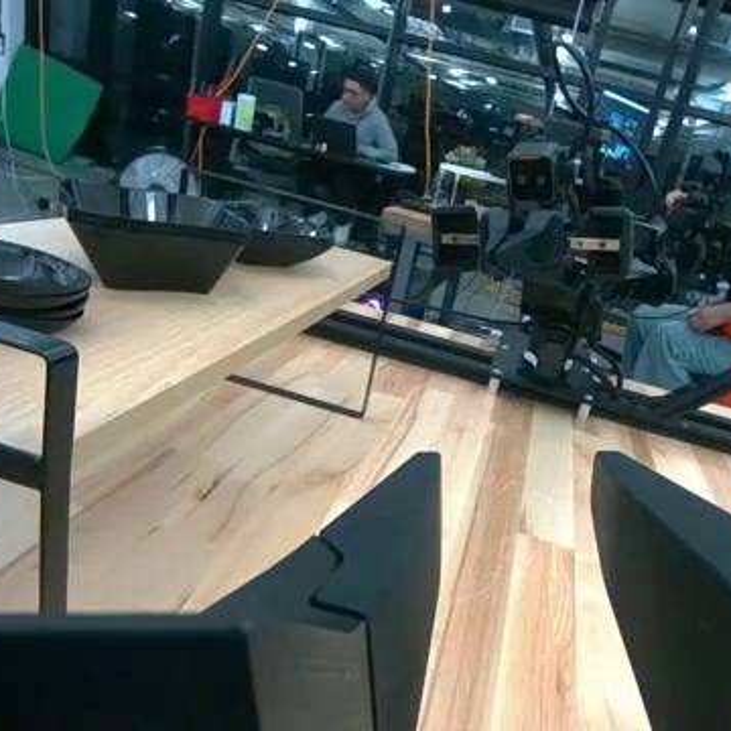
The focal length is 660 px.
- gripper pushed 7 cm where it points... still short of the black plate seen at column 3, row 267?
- yes
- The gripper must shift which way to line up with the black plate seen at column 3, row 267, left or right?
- left
